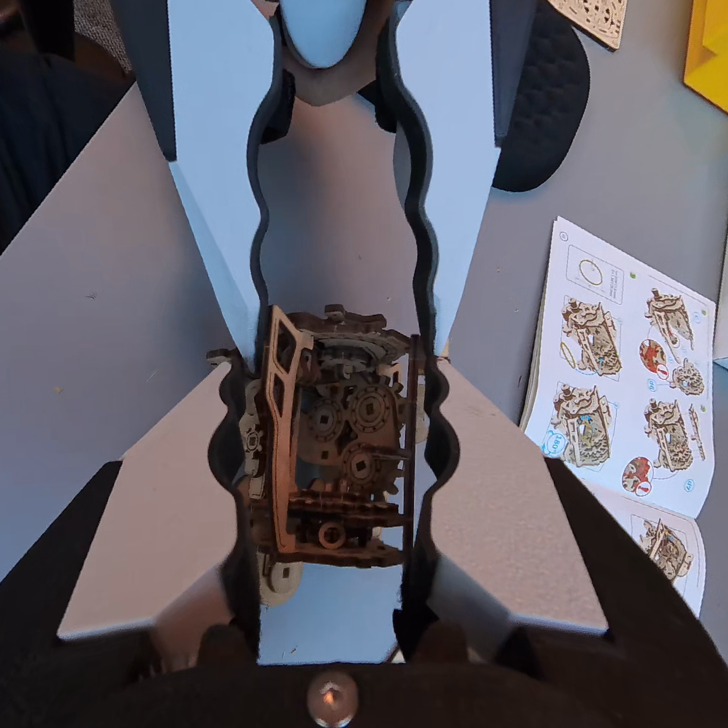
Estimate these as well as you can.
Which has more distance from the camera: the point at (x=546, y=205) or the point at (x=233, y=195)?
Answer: point at (x=546, y=205)
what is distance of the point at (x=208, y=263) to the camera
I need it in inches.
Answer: 5.0
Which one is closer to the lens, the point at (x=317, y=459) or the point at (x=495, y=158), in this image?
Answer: point at (x=495, y=158)
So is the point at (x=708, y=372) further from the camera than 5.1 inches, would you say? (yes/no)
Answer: yes
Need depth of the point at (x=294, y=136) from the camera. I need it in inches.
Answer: 9.1
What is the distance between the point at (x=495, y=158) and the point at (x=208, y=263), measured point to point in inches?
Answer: 3.4
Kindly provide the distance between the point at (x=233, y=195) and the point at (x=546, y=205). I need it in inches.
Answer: 9.0
